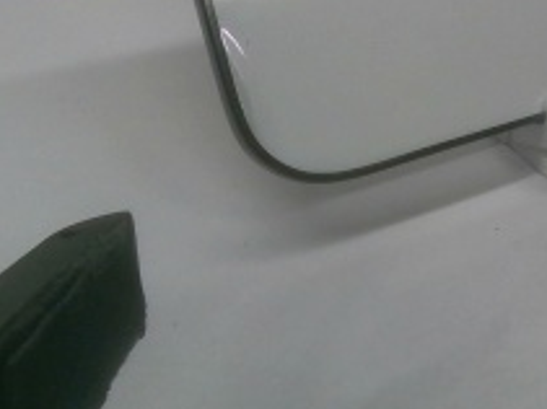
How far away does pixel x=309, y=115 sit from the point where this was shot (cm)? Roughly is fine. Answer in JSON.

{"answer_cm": 19}

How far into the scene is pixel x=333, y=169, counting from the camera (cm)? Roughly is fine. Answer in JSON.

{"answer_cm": 19}

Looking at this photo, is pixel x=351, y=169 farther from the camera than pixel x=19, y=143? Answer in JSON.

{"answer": false}

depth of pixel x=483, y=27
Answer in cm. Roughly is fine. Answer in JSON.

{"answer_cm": 21}

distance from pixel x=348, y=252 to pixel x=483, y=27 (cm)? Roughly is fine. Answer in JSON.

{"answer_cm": 10}

